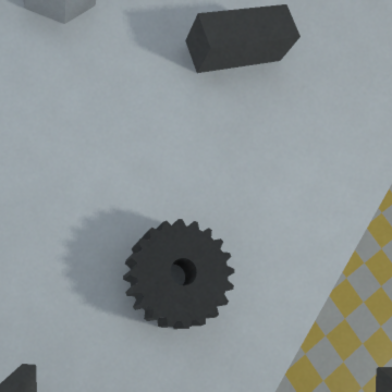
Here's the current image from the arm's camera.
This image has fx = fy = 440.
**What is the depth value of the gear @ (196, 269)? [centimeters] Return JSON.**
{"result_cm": 19.6}

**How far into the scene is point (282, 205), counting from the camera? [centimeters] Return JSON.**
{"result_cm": 24.1}

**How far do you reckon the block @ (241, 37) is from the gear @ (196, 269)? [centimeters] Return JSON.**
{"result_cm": 12.7}

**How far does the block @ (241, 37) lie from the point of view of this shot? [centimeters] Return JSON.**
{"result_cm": 23.7}

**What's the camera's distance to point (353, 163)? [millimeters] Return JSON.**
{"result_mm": 265}

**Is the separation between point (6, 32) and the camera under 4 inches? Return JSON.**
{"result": false}

